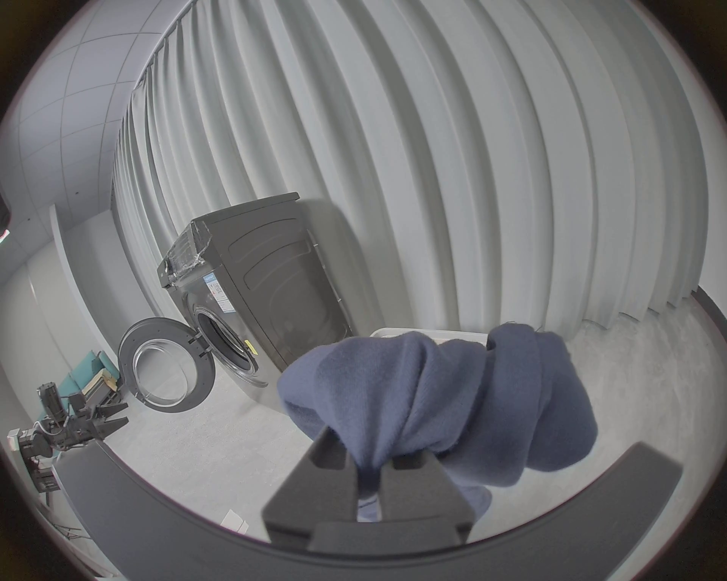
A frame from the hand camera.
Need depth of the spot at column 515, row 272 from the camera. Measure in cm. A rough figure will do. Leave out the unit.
63
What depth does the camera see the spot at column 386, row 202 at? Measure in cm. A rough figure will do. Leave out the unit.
72
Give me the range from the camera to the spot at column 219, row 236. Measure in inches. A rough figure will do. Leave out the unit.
16
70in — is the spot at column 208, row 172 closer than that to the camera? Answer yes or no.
Yes
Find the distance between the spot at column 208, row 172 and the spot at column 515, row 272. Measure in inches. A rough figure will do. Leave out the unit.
62
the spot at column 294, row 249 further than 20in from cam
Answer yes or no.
Yes
